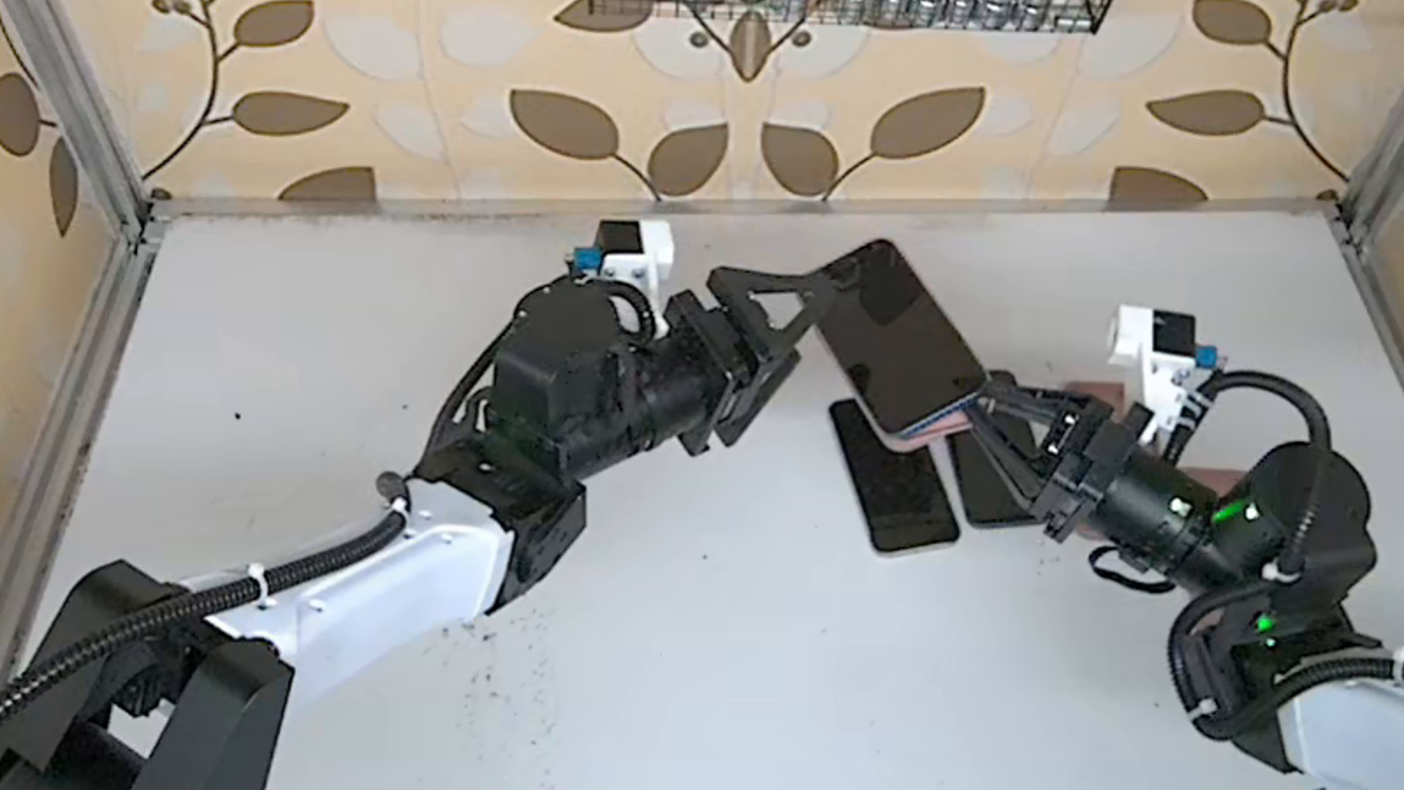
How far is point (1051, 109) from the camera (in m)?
1.173
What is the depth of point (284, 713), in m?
0.482
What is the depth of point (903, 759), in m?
0.896
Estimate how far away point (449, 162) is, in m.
1.235
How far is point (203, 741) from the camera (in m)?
0.462
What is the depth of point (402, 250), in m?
1.222
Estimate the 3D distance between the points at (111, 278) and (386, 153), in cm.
29.5
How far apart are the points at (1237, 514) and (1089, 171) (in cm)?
63.8
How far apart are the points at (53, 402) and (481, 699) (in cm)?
50.9
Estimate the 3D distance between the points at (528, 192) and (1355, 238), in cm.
79.7
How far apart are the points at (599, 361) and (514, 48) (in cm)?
53.5
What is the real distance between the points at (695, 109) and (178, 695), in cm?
78.1
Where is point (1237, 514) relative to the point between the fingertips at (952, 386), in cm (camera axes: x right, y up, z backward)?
11.3, -6.0, 13.2
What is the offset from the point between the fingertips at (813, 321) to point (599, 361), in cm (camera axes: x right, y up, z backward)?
-12.7, -2.3, 14.5
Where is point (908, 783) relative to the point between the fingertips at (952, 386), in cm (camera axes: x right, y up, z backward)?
-0.7, -27.5, -10.3
